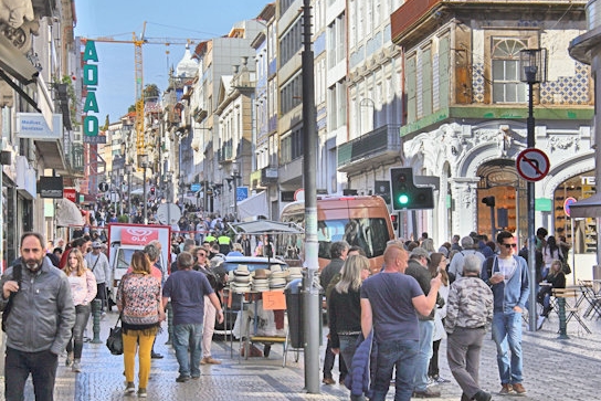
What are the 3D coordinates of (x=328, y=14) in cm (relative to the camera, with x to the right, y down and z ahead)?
(128, -843, 5852)

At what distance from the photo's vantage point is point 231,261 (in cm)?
2402

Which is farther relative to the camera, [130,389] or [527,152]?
[527,152]

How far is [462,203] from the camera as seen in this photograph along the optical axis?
131ft

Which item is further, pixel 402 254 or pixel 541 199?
pixel 541 199

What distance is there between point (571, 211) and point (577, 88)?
13.8 meters

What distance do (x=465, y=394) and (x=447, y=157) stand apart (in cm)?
2787

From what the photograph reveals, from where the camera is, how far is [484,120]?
39.8 meters

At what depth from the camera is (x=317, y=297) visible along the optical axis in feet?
46.8

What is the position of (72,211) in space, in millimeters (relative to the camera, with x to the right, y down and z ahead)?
(-8683, 421, 48902)

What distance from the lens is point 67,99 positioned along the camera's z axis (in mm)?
45751

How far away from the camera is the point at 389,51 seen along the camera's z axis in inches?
1852

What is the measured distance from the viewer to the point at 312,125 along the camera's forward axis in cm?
1448

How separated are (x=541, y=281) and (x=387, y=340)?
17.4 metres

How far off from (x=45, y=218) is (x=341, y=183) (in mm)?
16846

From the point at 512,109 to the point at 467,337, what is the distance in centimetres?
2803

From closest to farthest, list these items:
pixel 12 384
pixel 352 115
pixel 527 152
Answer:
pixel 12 384 → pixel 527 152 → pixel 352 115

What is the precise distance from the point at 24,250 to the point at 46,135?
53.0 feet

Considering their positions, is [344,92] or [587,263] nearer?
[587,263]

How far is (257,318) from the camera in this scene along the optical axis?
18952 mm

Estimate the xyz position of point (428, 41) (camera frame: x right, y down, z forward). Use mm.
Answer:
(4155, -5181, 41937)

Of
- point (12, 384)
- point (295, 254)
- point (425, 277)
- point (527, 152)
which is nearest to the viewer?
point (12, 384)

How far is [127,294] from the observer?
564 inches
